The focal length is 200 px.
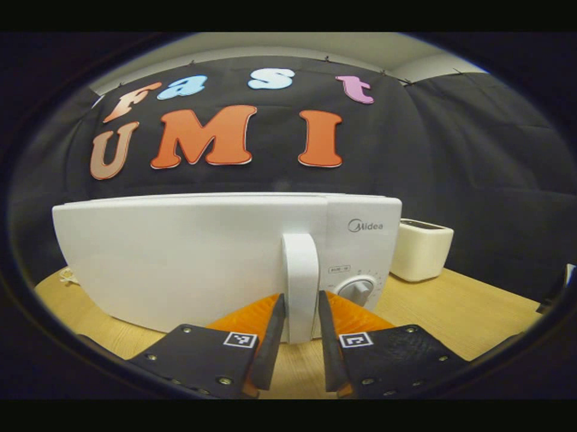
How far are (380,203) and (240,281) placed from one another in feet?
0.460

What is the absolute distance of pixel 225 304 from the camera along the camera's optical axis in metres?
0.152

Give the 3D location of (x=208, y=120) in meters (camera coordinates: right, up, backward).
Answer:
(-0.295, 0.397, -0.580)

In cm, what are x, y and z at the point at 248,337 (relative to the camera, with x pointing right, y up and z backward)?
(-2.1, -7.0, -7.8)

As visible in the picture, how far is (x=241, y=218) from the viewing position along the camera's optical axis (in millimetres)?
136

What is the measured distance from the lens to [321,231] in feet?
0.478

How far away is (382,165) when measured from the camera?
0.689 m

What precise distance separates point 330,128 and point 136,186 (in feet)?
2.633

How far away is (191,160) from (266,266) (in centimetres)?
63.2

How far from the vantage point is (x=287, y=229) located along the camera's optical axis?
142 mm

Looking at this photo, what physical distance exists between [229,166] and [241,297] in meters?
0.584

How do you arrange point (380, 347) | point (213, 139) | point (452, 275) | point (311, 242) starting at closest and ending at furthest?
point (380, 347) → point (311, 242) → point (452, 275) → point (213, 139)

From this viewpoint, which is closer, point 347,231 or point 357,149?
point 347,231

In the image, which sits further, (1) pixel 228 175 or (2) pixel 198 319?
(1) pixel 228 175

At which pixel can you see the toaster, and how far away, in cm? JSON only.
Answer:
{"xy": [421, 249], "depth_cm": 29.9}

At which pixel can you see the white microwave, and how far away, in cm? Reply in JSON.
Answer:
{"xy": [190, 258], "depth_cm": 14.0}

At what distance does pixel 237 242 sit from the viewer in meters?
0.140

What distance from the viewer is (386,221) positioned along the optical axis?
0.156m

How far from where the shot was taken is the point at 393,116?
635 mm
